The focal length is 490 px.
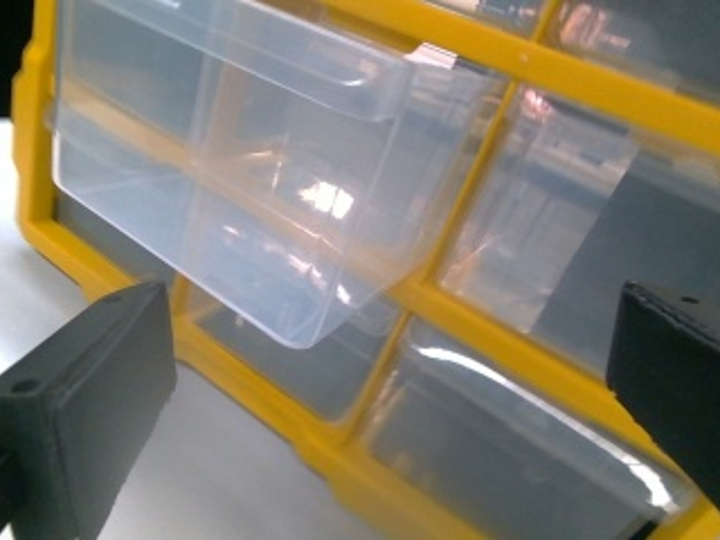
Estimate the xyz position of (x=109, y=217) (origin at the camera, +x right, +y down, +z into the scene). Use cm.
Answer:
(-8.3, -1.7, 15.8)

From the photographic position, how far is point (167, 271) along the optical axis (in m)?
0.275

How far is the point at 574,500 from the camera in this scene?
196 millimetres

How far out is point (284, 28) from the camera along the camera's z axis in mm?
101

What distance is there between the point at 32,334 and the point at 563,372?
264 millimetres

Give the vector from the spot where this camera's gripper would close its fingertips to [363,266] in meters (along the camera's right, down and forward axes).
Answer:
(-0.005, -0.007, 0.038)

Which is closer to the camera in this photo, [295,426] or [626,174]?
[626,174]

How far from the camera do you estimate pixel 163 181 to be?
151mm

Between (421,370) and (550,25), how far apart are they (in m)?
0.139

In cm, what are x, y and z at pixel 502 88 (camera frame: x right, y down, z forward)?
(4.9, -6.2, 16.9)

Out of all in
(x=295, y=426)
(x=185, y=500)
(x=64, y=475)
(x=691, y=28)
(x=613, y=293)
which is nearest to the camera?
(x=64, y=475)

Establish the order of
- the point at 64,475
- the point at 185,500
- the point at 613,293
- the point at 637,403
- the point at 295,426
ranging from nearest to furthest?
1. the point at 64,475
2. the point at 637,403
3. the point at 613,293
4. the point at 185,500
5. the point at 295,426

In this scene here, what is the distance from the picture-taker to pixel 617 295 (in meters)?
0.171

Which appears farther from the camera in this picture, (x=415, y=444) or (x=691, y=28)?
(x=415, y=444)

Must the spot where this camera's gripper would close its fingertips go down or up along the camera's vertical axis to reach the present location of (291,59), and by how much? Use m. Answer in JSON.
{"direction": "up", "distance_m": 0.050}

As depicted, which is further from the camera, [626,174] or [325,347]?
[325,347]

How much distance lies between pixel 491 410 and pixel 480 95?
118 mm

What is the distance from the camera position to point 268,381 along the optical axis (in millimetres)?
258

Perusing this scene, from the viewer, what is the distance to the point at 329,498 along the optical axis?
238mm

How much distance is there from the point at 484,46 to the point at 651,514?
17.5cm

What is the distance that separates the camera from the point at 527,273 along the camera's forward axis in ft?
0.601

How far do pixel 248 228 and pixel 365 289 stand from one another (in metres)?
0.043

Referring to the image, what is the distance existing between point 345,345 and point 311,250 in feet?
0.329

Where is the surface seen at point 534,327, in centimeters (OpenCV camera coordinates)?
(6.6, 2.2, 18.6)

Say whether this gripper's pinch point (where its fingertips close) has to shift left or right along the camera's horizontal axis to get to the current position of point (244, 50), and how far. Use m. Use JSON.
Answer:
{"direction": "left", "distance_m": 0.031}

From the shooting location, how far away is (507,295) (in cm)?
18.9

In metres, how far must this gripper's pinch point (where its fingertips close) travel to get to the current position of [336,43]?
0.055
